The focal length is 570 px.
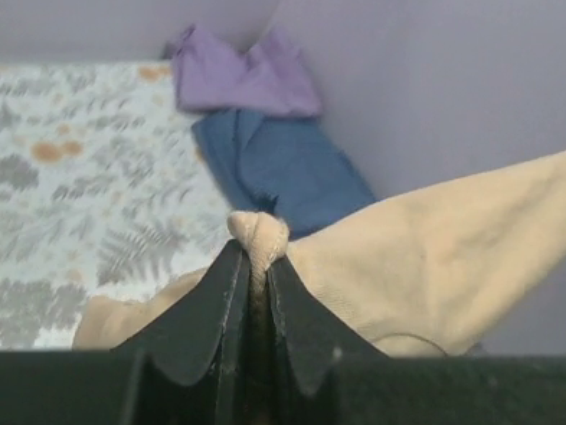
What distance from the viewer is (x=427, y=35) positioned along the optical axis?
93.8 cm

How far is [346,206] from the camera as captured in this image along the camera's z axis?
3.294 ft

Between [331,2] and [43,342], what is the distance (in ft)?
2.573

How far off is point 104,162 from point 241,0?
0.462 m

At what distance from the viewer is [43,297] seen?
26.05 inches

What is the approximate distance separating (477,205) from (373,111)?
689 mm

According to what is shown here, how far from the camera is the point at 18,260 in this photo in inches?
26.47

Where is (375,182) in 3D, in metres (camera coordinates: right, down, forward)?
(0.173, -0.058, 1.074)

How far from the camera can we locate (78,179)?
0.789 meters

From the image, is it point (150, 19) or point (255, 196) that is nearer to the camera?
point (255, 196)

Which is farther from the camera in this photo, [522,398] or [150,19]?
[150,19]

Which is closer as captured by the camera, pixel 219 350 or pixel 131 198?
pixel 219 350

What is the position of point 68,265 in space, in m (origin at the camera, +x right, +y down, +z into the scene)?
(-0.269, 0.067, 0.701)

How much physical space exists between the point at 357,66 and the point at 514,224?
71.4cm

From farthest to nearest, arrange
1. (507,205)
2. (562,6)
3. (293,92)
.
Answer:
(293,92) > (562,6) > (507,205)

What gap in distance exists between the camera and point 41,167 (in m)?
0.769

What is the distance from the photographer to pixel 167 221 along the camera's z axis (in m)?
0.826

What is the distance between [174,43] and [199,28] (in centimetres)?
5.7

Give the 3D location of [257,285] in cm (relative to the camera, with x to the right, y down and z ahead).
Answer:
(-0.5, 1.5, 11.7)

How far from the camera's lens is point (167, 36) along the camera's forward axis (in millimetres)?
1048

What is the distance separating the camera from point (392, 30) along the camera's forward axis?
38.64 inches

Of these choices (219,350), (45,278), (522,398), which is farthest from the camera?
(45,278)

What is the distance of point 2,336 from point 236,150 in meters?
0.476
